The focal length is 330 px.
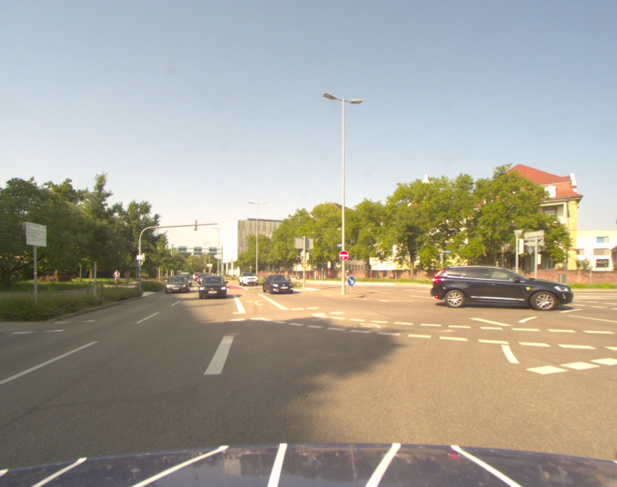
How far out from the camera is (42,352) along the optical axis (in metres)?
6.74

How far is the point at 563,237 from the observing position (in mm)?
55752

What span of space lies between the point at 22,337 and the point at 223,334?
557 centimetres

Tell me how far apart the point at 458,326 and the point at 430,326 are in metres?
0.82

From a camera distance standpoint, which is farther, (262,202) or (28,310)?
(262,202)

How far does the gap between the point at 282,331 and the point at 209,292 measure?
1172 centimetres

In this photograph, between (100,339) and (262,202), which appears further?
(262,202)

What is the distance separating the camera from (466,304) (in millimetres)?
13090

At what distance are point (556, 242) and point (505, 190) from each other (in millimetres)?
12481

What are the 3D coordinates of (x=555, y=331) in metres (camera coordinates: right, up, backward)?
(6.29, -2.31, -8.93)

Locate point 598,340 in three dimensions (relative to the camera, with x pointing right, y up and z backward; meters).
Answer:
(6.50, -2.23, -7.91)

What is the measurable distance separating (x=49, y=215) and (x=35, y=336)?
55.5 feet

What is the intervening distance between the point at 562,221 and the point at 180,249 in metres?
73.5

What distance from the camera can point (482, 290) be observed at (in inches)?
505

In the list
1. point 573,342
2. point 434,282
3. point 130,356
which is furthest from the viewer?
point 434,282

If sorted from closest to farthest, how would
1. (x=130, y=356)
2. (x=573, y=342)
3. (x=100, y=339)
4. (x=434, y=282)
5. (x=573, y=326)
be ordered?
(x=130, y=356)
(x=573, y=342)
(x=100, y=339)
(x=573, y=326)
(x=434, y=282)

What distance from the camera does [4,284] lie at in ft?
73.1

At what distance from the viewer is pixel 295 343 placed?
7.56 metres

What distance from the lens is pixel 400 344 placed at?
758cm

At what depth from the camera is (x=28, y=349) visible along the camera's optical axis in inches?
278

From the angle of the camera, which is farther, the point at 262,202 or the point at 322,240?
the point at 322,240

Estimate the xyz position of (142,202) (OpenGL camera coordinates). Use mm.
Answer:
(-40140, 9630, -78494)

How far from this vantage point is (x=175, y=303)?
60.3 feet
